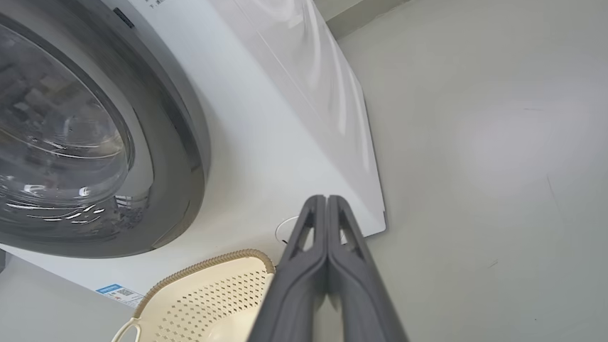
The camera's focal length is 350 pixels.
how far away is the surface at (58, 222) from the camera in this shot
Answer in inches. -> about 19.1 inches
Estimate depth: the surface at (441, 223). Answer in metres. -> about 0.503 metres
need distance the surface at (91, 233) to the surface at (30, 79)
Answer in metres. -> about 0.232 metres
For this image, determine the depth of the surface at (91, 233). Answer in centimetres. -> about 48.9 centimetres
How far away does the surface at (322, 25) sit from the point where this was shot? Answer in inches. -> about 25.0 inches
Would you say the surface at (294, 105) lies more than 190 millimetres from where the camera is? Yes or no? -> yes
